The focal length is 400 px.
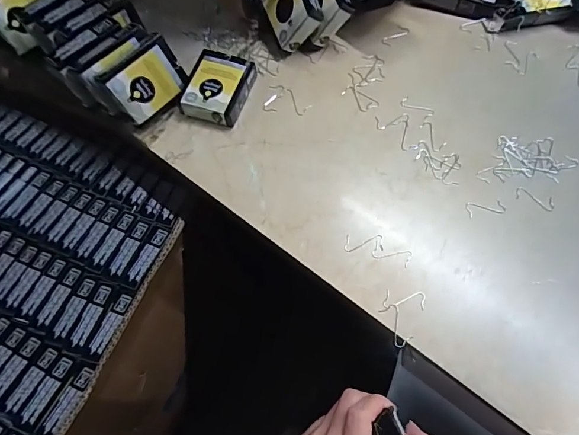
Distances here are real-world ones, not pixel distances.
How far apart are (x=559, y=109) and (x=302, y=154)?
269 mm

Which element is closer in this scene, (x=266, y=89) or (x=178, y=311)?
(x=266, y=89)

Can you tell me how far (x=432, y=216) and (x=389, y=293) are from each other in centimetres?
8.5

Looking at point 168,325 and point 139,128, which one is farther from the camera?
point 168,325

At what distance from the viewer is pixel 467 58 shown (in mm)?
433

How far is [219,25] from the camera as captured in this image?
1.613 feet

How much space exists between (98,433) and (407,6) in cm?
58.2

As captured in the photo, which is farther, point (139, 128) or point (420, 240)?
point (139, 128)

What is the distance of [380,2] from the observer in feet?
1.44

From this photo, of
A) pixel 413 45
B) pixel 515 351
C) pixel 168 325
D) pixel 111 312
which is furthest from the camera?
pixel 168 325

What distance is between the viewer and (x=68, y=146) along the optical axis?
506mm

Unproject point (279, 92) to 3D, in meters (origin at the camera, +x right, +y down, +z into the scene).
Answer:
(-0.008, -0.128, 0.437)

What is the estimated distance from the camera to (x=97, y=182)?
474 millimetres

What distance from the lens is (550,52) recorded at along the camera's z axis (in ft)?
1.39

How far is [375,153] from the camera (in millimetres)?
391

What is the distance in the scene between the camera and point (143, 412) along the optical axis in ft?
1.70

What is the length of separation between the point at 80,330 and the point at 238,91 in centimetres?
28.0

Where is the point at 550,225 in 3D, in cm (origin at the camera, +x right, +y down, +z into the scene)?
(23.8, 0.8, 33.7)

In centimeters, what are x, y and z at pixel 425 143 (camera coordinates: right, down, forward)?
(13.7, -7.1, 38.9)

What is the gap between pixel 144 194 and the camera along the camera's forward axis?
46.2 cm

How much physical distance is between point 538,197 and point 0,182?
0.58 m

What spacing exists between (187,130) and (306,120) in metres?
0.12

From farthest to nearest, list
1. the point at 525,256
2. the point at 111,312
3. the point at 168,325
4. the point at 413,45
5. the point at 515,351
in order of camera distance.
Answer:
the point at 168,325
the point at 413,45
the point at 111,312
the point at 525,256
the point at 515,351
